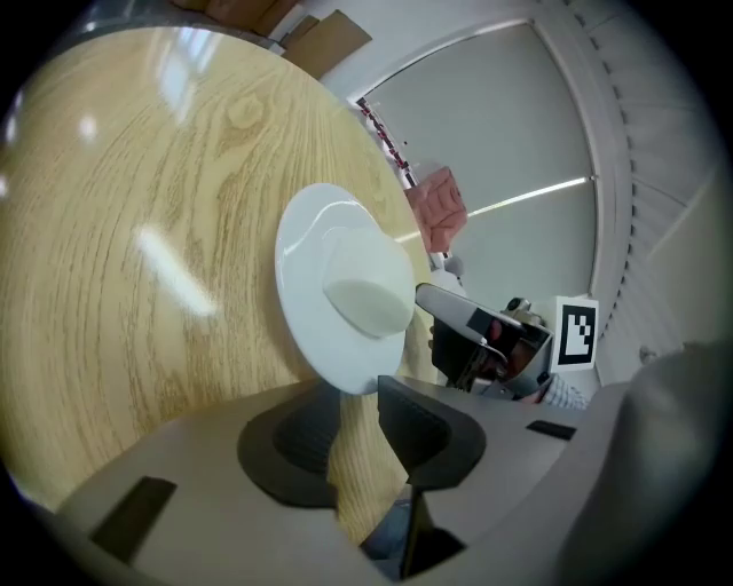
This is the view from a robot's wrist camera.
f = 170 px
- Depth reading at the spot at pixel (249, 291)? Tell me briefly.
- Roughly 7.2 centimeters.
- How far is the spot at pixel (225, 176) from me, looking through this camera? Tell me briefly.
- About 6.8 centimeters from the camera.
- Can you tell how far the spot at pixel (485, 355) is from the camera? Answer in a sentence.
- Its depth is about 15.1 centimeters.
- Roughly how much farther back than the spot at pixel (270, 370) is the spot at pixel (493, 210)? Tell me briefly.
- 147.6 centimeters behind.
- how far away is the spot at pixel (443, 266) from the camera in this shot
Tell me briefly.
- Roughly 211.2 centimeters from the viewpoint.
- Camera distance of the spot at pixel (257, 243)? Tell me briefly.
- Roughly 8.0 centimeters.
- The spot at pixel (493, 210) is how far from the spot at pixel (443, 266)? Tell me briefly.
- 89.7 centimeters or so.
